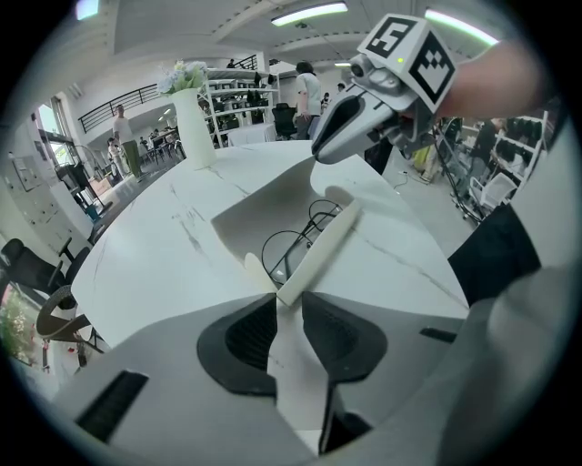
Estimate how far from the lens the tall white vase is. roughly 288 mm
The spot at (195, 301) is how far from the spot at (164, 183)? roughly 441 mm
